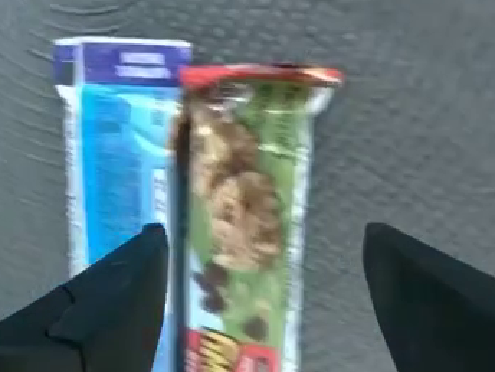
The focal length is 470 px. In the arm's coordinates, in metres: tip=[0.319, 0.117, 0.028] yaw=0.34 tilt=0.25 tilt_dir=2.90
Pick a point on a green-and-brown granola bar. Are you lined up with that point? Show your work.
Green-and-brown granola bar: at (249, 244)
Spot straight below the gripper: (286, 223)
Gap right in the image: about -0.010 m
Gap up in the image: about -0.006 m
Image right, in the arm's axes = (cos(yaw), sin(yaw)) = (cos(0.34), sin(0.34)) = (0.943, 0.333)
Image up, in the arm's axes = (-sin(yaw), cos(yaw)) = (-0.333, 0.943)
Move = gap right * image right + gap up * image up = -0.010 * (0.943, 0.333) + (-0.006) * (-0.333, 0.943) = (-0.007, -0.009) m
Goal = tip + move = (0.319, 0.117) + (-0.007, -0.009) = (0.312, 0.108) m
Distance to move = sqrt((-0.007)^2 + (-0.009)^2) = 0.011 m
Lined up (within 0.02 m)? 0.011 < 0.02, so yes
